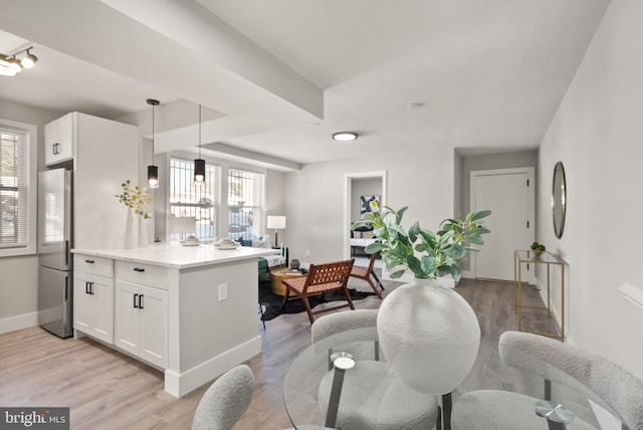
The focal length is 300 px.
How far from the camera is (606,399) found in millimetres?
1024

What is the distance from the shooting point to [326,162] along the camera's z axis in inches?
265

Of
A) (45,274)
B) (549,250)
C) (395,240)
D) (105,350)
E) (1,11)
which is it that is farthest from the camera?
(549,250)

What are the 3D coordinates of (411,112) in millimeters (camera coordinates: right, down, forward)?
(1047, -1199, 3541)

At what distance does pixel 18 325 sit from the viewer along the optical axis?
3309 millimetres

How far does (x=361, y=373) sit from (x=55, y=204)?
3.58 m

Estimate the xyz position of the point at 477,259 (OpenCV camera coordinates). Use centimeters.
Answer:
(301, 86, 587)

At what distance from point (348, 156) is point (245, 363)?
4.53 m

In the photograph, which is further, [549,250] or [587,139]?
[549,250]

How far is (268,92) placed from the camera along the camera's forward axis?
87.5 inches

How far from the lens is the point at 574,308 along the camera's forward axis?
8.70 ft

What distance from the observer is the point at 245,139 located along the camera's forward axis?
4887mm

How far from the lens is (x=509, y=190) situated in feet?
18.2

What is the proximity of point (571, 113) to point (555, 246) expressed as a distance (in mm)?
1614

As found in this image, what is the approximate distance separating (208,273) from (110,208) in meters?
1.82

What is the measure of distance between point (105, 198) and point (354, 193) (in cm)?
720

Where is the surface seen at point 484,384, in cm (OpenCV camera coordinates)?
(65, 68, 121)

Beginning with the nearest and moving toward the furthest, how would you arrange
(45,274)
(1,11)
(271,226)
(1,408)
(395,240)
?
(395,240)
(1,11)
(1,408)
(45,274)
(271,226)

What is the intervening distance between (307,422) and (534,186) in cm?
594

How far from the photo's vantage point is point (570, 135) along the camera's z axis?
2.76 metres

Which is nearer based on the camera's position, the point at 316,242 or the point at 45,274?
the point at 45,274

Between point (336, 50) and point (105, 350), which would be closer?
point (336, 50)

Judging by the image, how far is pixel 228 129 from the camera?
328cm
